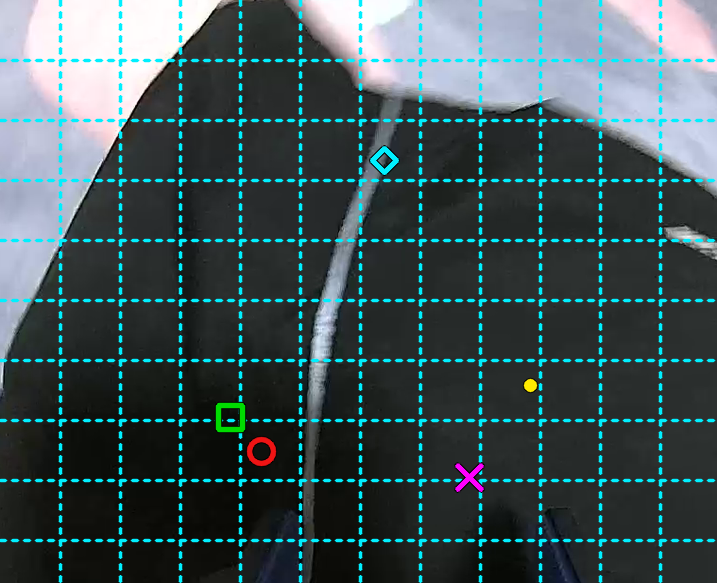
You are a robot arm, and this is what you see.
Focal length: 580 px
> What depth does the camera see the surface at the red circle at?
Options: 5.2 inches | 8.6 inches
5.2 inches
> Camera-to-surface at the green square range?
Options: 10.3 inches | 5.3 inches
5.3 inches
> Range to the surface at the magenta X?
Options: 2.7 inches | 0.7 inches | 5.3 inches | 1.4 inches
5.3 inches
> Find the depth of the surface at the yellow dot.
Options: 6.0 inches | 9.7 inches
6.0 inches
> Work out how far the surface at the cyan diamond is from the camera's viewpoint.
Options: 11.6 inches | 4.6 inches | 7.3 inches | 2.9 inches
7.3 inches
